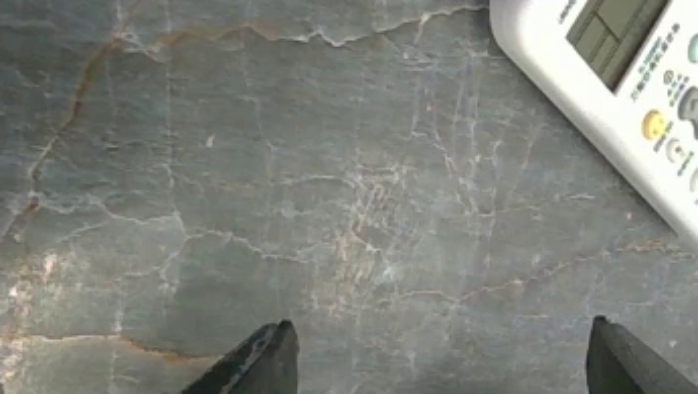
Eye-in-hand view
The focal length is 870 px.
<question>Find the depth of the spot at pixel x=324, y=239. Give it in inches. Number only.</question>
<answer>8.2</answer>
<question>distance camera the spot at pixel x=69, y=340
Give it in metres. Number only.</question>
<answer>0.183</answer>
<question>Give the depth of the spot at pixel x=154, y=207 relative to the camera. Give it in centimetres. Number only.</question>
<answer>18.6</answer>
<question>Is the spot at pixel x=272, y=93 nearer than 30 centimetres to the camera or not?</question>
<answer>yes</answer>
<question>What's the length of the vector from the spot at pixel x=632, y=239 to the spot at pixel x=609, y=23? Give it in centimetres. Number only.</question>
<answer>8.5</answer>
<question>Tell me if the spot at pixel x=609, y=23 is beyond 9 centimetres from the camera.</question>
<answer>yes</answer>
